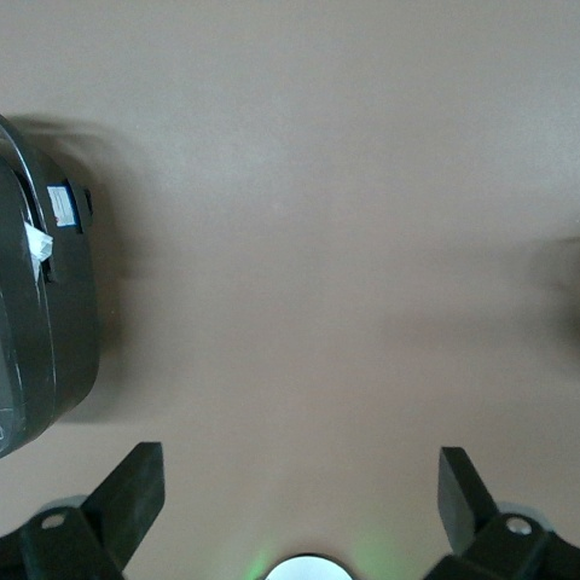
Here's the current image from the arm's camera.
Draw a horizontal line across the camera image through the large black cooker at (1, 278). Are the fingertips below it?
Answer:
Yes.
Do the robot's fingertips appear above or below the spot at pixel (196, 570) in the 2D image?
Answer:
Above.
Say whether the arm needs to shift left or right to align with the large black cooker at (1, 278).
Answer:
Left.
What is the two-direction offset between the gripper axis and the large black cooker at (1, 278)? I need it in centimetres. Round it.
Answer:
Left: 31 centimetres, up: 5 centimetres.
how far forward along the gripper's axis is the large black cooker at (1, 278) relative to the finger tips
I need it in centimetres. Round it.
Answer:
29 centimetres.
